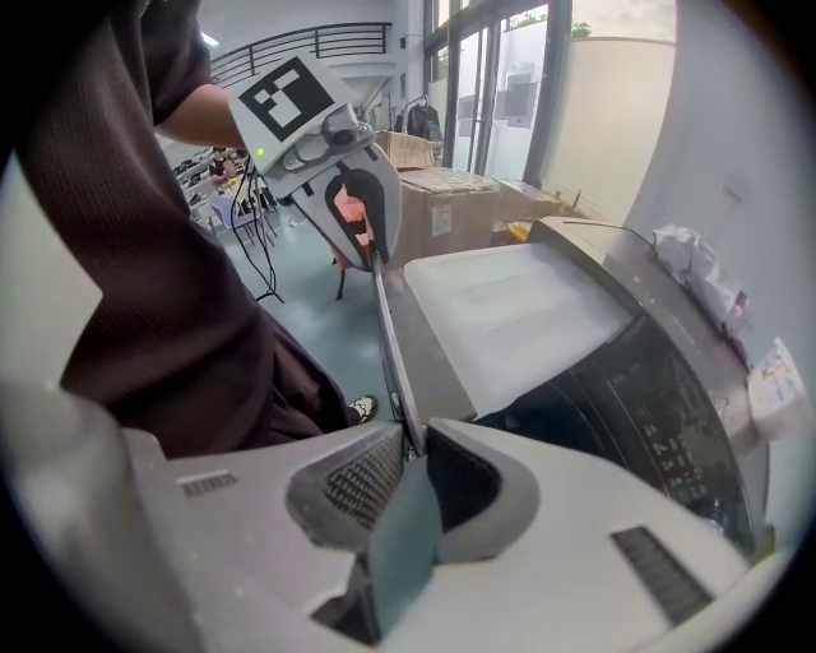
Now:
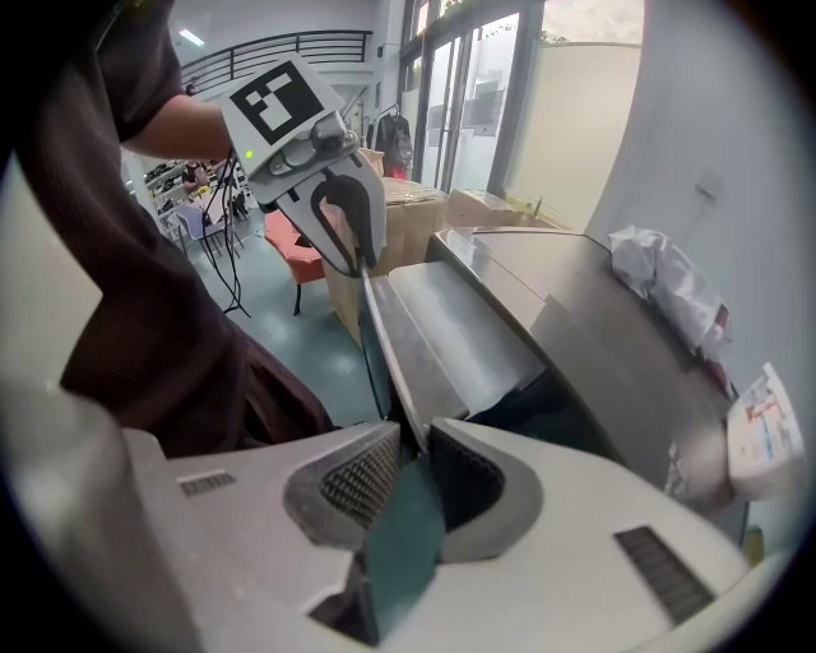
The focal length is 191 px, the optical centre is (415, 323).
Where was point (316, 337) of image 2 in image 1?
[355, 322]
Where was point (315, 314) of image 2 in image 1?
[356, 299]
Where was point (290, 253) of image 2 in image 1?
hidden
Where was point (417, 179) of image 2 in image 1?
[451, 168]
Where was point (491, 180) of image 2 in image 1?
[527, 171]
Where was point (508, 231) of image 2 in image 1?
[583, 222]
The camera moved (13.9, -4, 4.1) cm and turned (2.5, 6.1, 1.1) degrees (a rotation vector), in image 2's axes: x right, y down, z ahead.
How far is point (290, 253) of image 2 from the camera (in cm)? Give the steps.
Same point in image 1: hidden, so can't triangulate
Depth ≈ 91.7 cm
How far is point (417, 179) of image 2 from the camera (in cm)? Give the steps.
Same point in image 1: (451, 168)
Lens distortion: too large to triangulate
Depth ≈ 231.7 cm
